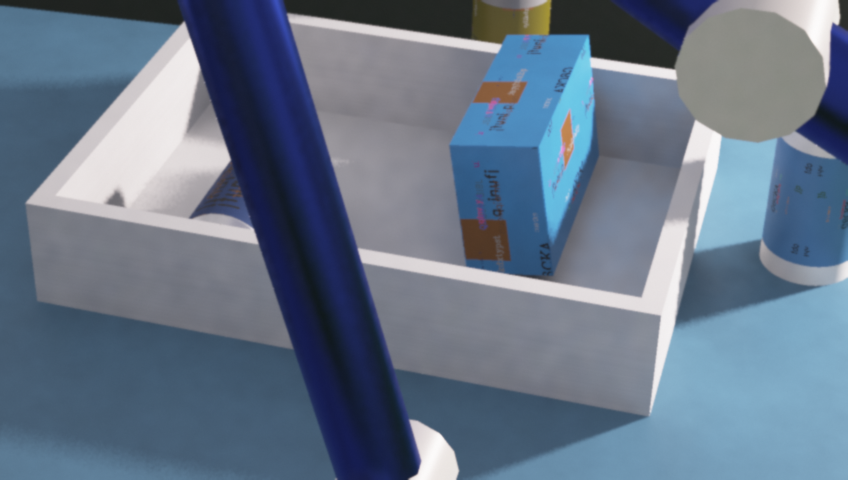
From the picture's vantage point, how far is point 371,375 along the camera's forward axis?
0.77 meters

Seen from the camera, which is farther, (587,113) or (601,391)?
(587,113)

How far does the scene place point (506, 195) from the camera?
3.735ft

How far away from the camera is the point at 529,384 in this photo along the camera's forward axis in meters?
1.08

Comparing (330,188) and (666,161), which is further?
(666,161)

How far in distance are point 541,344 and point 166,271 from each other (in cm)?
23.9

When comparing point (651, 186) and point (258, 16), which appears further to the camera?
point (651, 186)

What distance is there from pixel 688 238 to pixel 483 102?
163 millimetres

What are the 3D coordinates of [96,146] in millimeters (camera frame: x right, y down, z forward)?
(-215, -61, 1166)

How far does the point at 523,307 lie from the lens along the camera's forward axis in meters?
1.05

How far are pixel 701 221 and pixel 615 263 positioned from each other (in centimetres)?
8.3

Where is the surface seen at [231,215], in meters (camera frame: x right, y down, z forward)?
(-0.121, -0.015, 1.112)

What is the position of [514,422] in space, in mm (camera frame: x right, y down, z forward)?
(54, 109, 1056)

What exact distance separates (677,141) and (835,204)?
169 millimetres

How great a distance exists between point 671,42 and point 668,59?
1089 millimetres

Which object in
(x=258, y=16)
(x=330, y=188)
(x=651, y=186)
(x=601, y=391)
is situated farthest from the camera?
(x=651, y=186)

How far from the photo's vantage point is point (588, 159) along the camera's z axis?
1257mm

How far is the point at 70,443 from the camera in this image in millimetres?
1032

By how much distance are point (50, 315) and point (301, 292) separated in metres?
0.43

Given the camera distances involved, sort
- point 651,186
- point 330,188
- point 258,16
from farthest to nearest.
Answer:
point 651,186 > point 330,188 > point 258,16

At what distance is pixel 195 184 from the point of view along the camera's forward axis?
1.26 m

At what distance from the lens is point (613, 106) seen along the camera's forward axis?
1.28 metres

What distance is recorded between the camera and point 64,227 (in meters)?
1.11
